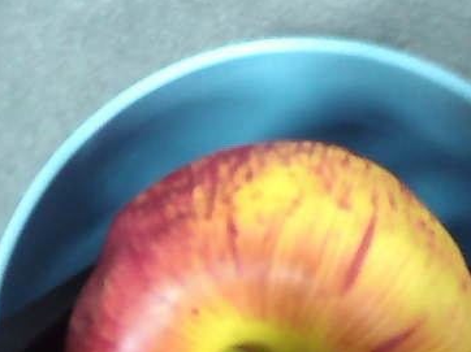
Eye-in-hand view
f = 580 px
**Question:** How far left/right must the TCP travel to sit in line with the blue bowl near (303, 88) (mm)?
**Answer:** Right: 6 millimetres.

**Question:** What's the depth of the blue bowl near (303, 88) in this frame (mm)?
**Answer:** ~130 millimetres.

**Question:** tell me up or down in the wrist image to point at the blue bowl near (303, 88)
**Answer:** Up.

